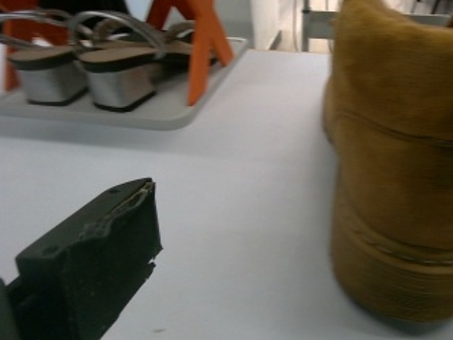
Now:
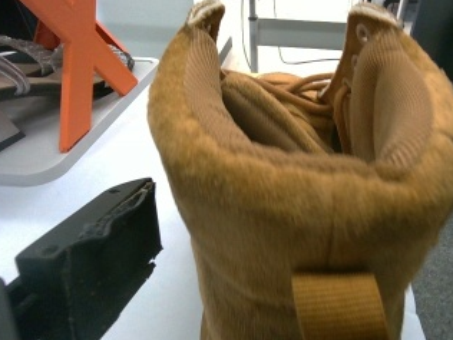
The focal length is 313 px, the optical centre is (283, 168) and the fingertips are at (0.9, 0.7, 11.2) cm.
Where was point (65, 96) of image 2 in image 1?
[193, 61]
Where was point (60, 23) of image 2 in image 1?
out of view
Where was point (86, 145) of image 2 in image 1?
[204, 102]
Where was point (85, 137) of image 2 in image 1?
[203, 95]
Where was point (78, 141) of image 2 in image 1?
[199, 98]
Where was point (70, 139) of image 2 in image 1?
[195, 96]
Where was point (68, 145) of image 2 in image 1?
[193, 100]
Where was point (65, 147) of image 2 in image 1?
[191, 101]
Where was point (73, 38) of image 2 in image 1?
[203, 12]
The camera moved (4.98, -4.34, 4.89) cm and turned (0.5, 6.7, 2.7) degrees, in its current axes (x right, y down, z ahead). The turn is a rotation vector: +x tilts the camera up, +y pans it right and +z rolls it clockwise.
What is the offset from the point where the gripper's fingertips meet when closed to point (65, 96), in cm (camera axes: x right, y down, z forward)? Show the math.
Same point in image 1: (193, 61)
Lens distortion: small
Corrected for the turn = (193, 61) rotated by (-0.5, -6.7, -2.7) degrees = (147, 65)
Disparity in x = 147 - 65 = 82 px
Pixels from centre = 147 - 283 = -136 px
Depth = (focal length * move right - pixels from centre * move ahead) / disparity = (313 * 4.98 - (-136) * 4.89) / 82 = (1558.74 - (-665.04)) / 82 = 2223.78 / 82 = 27.1 cm
Right of the camera ≈ -19.1 cm
Down from the camera ≈ -6.3 cm
Offset = (right, down, depth) - fingertips = (-19.1, -6.3, 27.1) - (0.9, 0.7, 11.2) = (-20.0, -7.0, 15.9) cm
Between the fingers? no
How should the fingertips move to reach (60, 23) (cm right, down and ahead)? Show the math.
Same point in image 1: out of view, so can't triangulate
Depth ≈ 24.6 cm
Right of the camera ≈ -17.7 cm
Down from the camera ≈ -11.5 cm
Offset = (right, down, depth) - fingertips = (-17.7, -11.5, 24.6) - (0.9, 0.7, 11.2) = (-18.6, -12.2, 13.4) cm
Between the fingers? no
